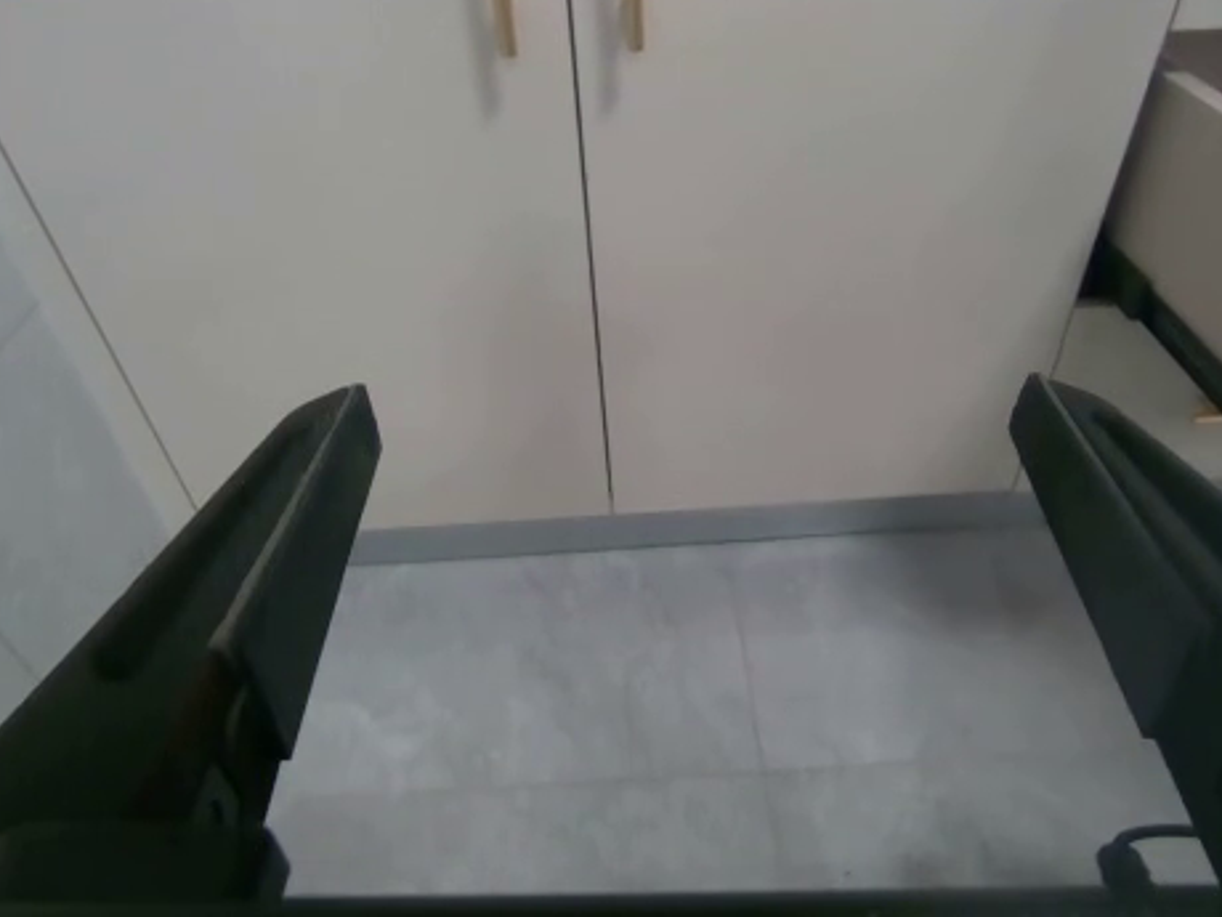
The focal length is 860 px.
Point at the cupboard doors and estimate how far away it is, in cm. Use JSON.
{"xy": [854, 200], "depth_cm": 66.6}
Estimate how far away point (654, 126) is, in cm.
61.6
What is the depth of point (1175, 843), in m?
0.74
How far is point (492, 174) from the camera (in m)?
0.63
